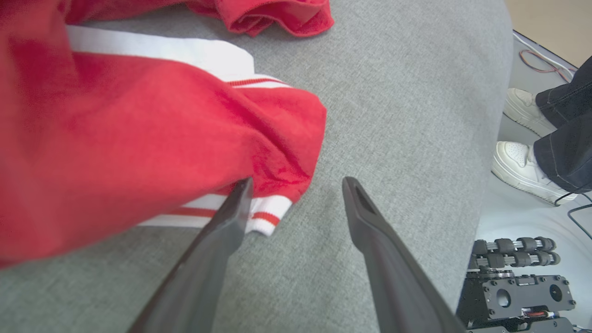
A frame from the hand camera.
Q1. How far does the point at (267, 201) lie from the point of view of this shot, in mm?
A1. 100

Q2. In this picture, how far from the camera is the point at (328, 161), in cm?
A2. 12.4

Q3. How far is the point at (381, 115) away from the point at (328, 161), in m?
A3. 0.053

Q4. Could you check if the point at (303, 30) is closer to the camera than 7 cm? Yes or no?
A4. No

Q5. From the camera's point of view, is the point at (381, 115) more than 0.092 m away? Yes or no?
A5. Yes

